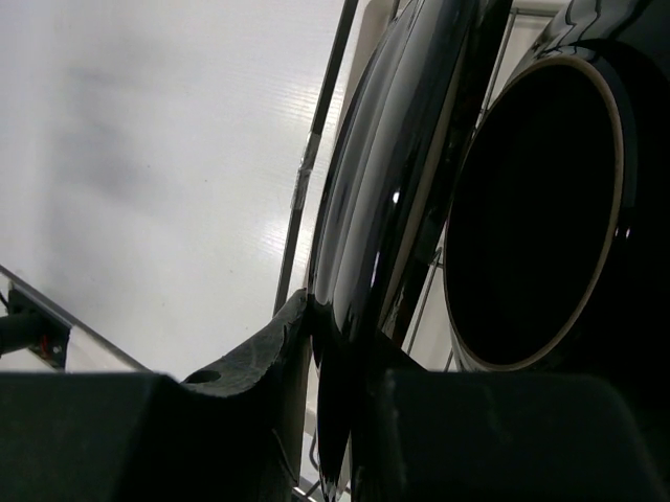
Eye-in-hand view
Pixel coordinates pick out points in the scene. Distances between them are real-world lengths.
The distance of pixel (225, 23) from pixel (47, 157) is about 41.4 cm.
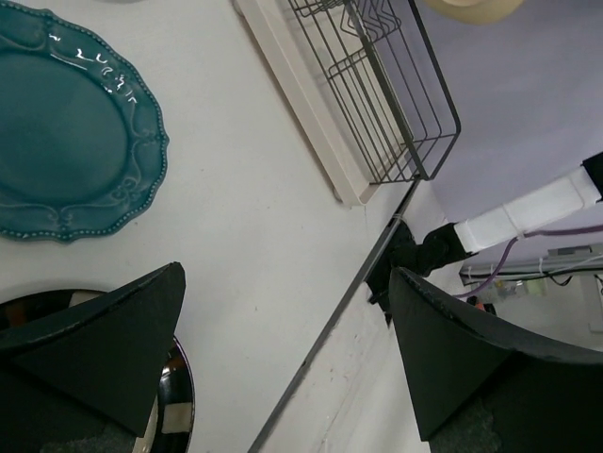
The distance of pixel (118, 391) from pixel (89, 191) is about 29.1 cm.
